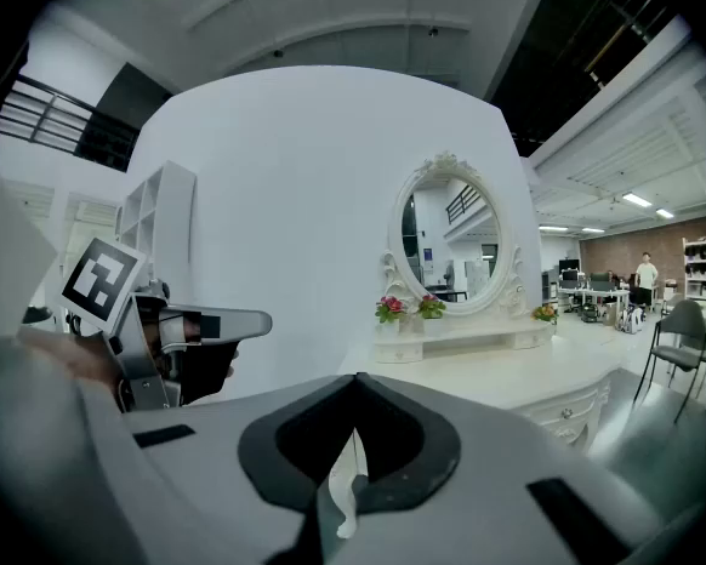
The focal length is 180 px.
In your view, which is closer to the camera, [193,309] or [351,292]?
[193,309]

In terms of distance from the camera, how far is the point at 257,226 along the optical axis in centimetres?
84.3

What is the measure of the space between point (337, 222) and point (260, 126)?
84.4cm

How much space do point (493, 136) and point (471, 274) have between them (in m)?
0.742

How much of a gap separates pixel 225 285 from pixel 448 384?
3.577ft

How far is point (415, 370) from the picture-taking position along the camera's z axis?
54.4 cm

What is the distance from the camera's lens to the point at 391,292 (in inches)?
28.50

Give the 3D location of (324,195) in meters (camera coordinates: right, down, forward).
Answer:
(-0.131, -0.397, 0.787)

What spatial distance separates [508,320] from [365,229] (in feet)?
2.394

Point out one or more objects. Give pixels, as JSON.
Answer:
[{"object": "small round knob", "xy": [567, 411]}]

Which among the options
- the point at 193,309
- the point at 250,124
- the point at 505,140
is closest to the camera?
the point at 193,309

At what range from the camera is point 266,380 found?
2.811 feet

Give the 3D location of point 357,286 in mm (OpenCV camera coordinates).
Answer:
(18, 18, 779)

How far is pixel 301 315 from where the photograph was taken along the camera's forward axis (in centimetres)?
81.5

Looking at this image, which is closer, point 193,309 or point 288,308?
point 193,309

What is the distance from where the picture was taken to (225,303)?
88.7cm

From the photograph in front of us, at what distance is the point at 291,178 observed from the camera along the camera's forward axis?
0.811 m

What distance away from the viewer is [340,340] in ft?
2.601
